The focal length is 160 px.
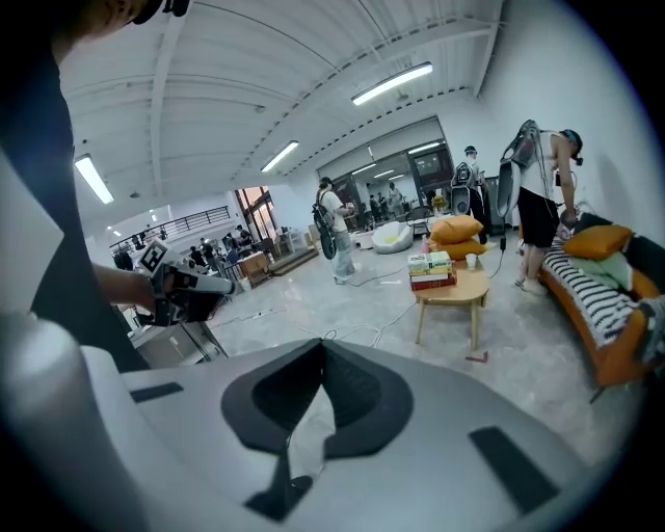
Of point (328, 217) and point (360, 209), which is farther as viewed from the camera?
point (360, 209)

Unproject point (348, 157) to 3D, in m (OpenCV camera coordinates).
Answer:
(0.606, -2.973, 3.738)

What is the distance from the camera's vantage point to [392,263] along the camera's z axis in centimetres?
255.0

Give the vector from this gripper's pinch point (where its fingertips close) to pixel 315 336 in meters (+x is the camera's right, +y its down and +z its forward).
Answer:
(-0.101, 0.632, 1.365)

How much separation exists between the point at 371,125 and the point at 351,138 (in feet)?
1.986

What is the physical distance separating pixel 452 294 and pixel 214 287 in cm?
101.3

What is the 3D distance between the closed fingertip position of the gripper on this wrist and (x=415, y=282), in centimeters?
93.5

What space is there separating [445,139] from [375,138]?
159.1 centimetres

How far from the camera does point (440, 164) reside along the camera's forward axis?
2.680m

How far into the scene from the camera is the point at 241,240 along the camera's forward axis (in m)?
4.791

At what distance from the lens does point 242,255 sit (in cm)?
402.9

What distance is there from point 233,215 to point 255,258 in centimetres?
337.5

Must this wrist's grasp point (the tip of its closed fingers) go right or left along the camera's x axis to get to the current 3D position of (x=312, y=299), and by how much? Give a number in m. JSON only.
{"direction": "left", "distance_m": 0.197}

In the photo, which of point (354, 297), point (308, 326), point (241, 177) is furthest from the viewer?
point (241, 177)

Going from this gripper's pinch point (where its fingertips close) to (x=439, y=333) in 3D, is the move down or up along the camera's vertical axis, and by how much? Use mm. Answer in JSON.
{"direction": "down", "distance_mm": 454}

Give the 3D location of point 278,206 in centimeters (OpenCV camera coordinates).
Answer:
(-180.1, -230.9, 563.0)

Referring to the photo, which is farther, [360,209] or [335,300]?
[360,209]

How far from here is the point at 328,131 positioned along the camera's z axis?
289.2 centimetres

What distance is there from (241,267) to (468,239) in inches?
168.21

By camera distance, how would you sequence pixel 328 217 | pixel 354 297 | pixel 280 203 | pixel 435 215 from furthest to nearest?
pixel 280 203, pixel 435 215, pixel 328 217, pixel 354 297

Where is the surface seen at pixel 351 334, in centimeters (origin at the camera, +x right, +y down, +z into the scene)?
(23.0, 61.1, 134.9)

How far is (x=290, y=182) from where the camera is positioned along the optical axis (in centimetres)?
493.9

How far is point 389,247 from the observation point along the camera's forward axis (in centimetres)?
301.2

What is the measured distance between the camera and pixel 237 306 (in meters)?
2.926

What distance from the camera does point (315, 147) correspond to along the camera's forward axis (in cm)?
349.2

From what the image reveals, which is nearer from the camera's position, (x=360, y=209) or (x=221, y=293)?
(x=221, y=293)

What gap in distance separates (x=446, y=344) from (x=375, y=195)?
4.152 metres
